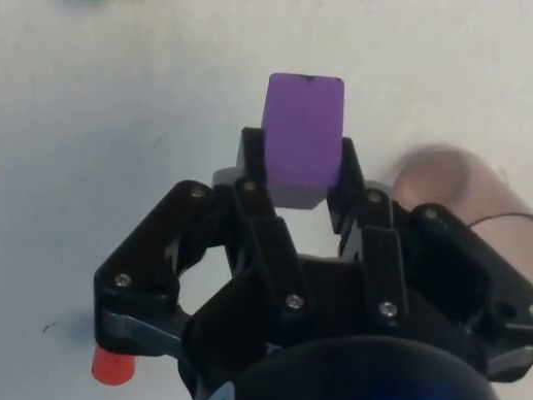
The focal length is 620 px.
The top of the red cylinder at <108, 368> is 6cm above the table.
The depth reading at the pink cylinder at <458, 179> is 37cm.
